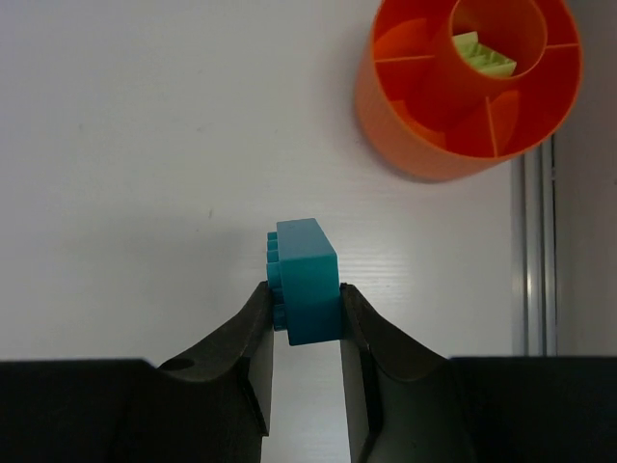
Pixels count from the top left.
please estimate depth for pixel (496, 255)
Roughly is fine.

34 cm

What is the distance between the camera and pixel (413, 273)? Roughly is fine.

33 cm

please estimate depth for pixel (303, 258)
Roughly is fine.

12 cm

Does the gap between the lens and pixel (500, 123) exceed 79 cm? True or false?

False

